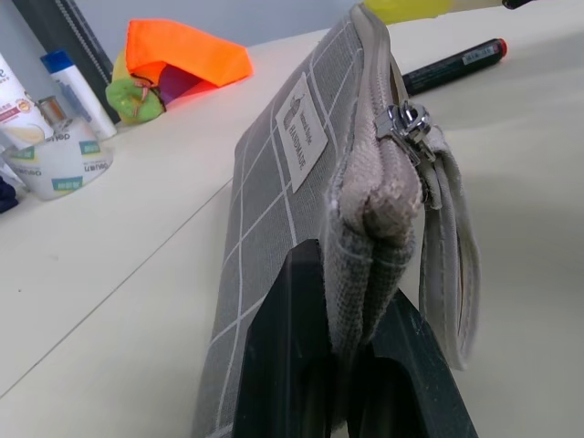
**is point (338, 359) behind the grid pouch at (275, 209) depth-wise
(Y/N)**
N

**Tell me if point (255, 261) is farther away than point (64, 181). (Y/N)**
N

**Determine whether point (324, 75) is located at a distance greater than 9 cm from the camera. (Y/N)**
Y

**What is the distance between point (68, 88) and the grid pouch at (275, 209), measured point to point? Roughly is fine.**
51 cm

